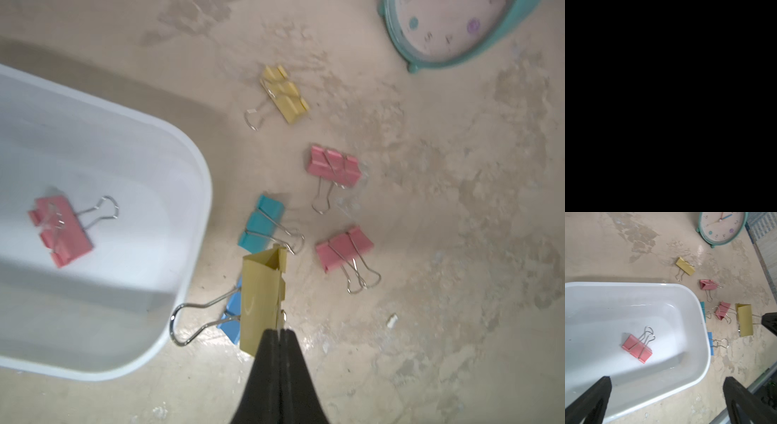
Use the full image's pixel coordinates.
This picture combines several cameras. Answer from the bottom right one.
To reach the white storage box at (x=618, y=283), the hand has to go left.
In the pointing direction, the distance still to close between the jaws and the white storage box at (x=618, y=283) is 10.9cm.
